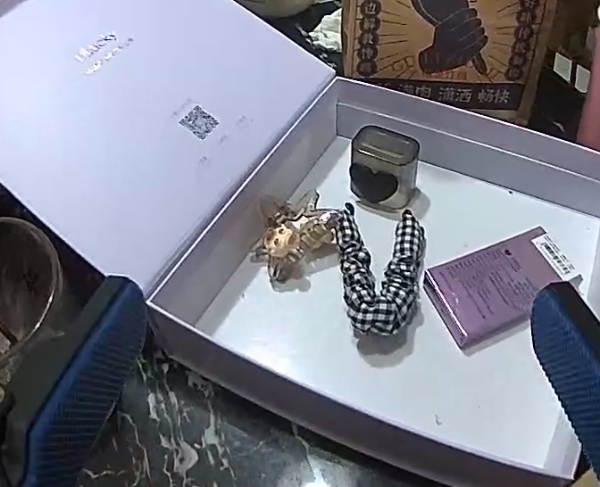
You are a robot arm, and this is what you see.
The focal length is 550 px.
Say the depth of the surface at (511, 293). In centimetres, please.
around 30.7 centimetres
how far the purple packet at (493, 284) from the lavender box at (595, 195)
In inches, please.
around 4.4 inches
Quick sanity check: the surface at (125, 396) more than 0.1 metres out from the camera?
yes
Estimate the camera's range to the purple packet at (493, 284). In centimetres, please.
around 31.3 centimetres
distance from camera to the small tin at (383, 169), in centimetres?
around 35.1 centimetres
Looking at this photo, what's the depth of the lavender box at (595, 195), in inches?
around 13.5 inches
